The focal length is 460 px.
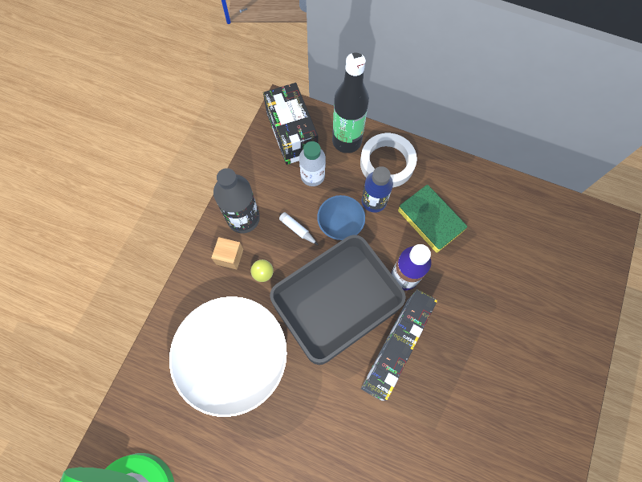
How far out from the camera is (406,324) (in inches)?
28.32

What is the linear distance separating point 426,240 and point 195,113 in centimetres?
122.6

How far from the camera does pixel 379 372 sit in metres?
0.696

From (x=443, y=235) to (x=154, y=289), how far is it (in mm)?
1057

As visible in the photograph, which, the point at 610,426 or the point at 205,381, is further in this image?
the point at 610,426

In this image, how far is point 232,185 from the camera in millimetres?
717

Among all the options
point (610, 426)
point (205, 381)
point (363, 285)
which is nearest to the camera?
point (205, 381)

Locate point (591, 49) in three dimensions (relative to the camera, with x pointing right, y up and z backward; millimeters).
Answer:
(497, 352, -851)

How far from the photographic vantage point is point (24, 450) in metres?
1.377

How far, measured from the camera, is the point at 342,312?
816 mm

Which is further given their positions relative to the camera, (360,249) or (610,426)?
(610,426)

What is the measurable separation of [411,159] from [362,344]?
0.363m

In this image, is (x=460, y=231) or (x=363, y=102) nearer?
(x=363, y=102)

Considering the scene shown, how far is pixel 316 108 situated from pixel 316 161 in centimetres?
18.9

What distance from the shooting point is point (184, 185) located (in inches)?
65.44

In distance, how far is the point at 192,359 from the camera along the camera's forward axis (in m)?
0.770

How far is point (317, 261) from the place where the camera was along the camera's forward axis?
80.4 centimetres

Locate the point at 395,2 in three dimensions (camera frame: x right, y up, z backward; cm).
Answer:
(14.9, 47.8, -92.8)

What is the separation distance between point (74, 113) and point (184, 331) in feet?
4.539

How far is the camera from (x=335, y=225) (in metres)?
0.869

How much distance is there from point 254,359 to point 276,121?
431 mm

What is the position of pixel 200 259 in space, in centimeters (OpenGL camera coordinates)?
(-22.2, -3.3, -85.0)

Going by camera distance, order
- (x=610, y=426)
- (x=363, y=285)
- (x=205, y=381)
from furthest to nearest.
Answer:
(x=610, y=426) > (x=363, y=285) > (x=205, y=381)
